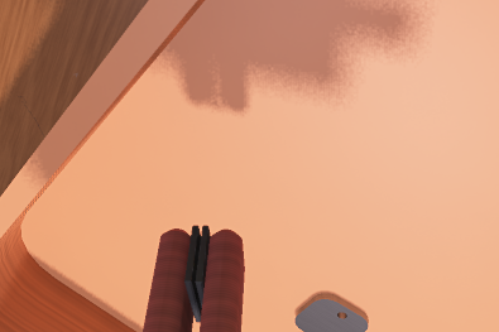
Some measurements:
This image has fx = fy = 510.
**pointing line of jaws within 3.2 centimetres of the surface at 3,29
Yes or no?**
No

**Which way to the tray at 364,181 from the tool tip, left or right?**
Right

**Please say distance from gripper finger tip until the key.**
9.9 centimetres

**If the gripper moves 4.9 centimetres in the direction it points, is it still short of the tray, or not? Yes or no?**
No

**How much more must the gripper move forward for its fingers to be level with the surface at 318,239?**
3.2 centimetres

